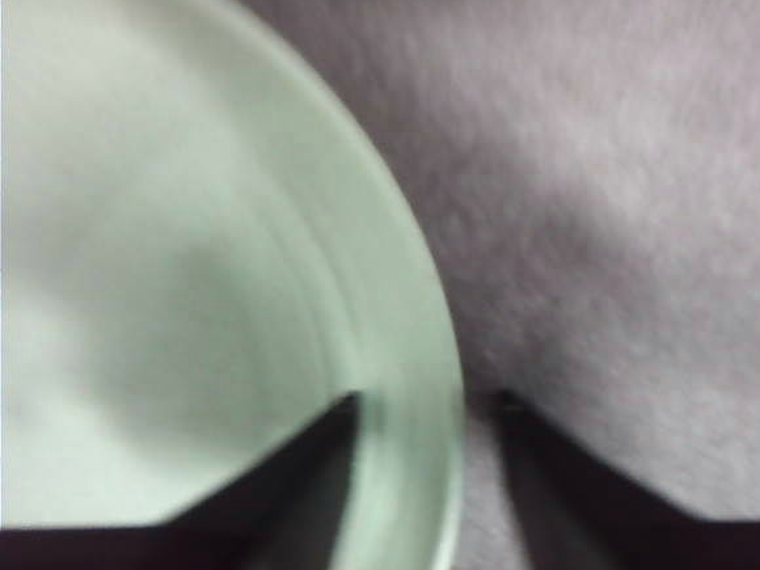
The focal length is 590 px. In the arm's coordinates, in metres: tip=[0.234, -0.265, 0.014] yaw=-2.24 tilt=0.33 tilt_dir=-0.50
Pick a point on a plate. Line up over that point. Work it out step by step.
Plate: at (157, 265)
Going straight down, the gripper lands at: (428, 410)
Offset right in the picture ~ -0.065 m
Offset up in the picture ~ 0.033 m
Picture right, in the arm's axes = (cos(yaw), sin(yaw)) = (cos(-2.24), sin(-2.24)) = (-0.620, -0.784)
Picture up, in the arm's axes = (-sin(yaw), cos(yaw)) = (0.784, -0.620)
Move = offset right * picture right + offset up * picture up = -0.065 * (-0.620, -0.784) + 0.033 * (0.784, -0.620) = (0.066, 0.031) m
Goal = tip + move = (0.234, -0.265) + (0.066, 0.031) = (0.300, -0.234) m
Length of the move = sqrt(0.066**2 + 0.031**2) = 0.073 m
Lined up before moving (within 0.02 m)? 0.073 >= 0.02, so no
